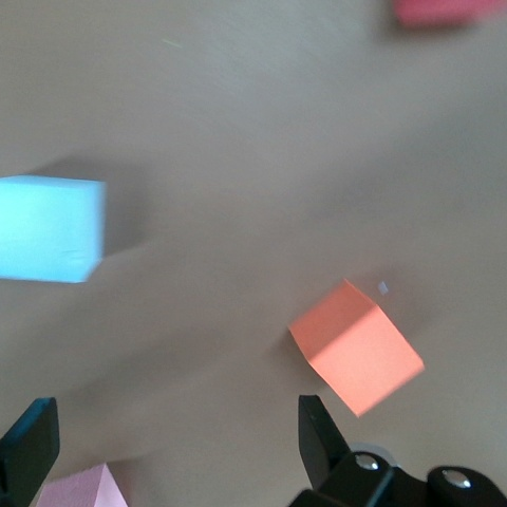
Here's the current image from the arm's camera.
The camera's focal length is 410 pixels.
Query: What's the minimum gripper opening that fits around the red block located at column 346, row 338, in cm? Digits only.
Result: 8.2
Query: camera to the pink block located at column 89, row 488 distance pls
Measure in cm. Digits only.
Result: 34.7
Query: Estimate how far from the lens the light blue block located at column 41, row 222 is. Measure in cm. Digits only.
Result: 25.0
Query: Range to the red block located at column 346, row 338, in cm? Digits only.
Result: 28.1
